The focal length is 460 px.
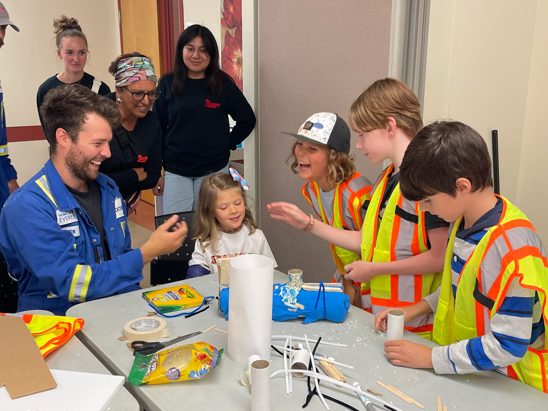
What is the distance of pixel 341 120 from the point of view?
80.4 inches

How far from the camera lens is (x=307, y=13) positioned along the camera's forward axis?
2805mm

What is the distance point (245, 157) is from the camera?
11.3 feet

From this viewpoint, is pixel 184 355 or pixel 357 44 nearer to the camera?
pixel 184 355

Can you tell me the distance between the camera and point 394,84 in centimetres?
171

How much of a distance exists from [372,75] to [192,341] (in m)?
1.72

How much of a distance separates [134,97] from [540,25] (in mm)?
2208

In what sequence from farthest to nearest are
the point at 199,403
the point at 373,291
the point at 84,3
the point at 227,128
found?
the point at 84,3, the point at 227,128, the point at 373,291, the point at 199,403

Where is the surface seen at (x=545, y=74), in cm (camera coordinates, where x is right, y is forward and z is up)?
(145, 248, 70)

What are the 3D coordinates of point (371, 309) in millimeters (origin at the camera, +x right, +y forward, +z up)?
(395, 1886, -423)

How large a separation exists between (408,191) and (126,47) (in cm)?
534

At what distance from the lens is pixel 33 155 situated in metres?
5.20

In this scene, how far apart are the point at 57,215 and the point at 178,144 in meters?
1.40

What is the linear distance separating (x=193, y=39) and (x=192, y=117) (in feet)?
1.58

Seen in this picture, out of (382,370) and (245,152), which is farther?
(245,152)

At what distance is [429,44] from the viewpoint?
89.1 inches

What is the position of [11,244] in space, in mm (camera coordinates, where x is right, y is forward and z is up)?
(-993, 1754, -148)

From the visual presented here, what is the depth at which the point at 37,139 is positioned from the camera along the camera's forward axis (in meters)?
5.21

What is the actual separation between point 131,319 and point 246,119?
2.02 meters

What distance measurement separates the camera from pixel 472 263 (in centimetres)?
120

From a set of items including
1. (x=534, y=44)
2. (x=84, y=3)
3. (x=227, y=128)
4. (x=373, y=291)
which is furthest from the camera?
(x=84, y=3)

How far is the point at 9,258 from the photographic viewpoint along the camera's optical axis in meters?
1.79

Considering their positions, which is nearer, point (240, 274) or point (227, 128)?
point (240, 274)
